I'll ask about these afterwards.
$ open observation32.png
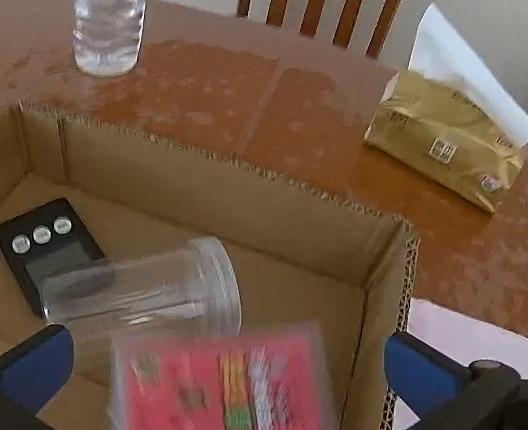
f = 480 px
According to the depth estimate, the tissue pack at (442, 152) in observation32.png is 0.372 metres from the camera.
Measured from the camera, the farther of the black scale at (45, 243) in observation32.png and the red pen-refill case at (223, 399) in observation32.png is the black scale.
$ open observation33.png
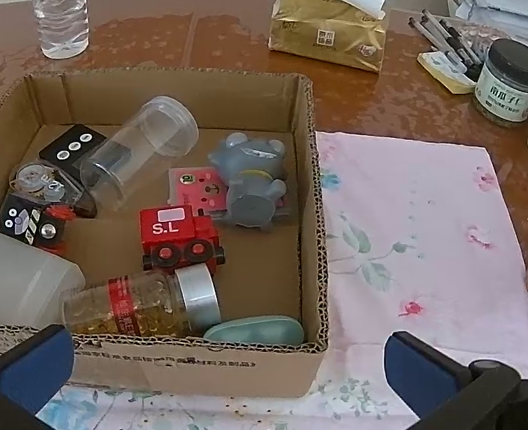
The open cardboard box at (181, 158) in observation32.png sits 0.263 metres from the camera.
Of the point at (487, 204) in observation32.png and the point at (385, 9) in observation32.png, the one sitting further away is the point at (385, 9) in observation32.png.
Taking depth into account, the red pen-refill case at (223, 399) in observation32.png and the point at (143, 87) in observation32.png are 0.290 metres apart.
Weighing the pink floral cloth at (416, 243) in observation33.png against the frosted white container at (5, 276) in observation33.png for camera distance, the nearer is the frosted white container.
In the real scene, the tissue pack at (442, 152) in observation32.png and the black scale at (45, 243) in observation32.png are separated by 0.301 metres, point to point.
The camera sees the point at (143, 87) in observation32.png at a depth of 0.407 metres.
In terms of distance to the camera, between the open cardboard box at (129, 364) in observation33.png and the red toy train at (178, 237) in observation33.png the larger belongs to the red toy train.
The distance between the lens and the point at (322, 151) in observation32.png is 0.394 metres.
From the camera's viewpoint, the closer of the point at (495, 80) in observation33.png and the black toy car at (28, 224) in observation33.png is the black toy car at (28, 224) in observation33.png.
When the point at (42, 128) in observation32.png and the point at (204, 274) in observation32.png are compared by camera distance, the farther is the point at (42, 128) in observation32.png.
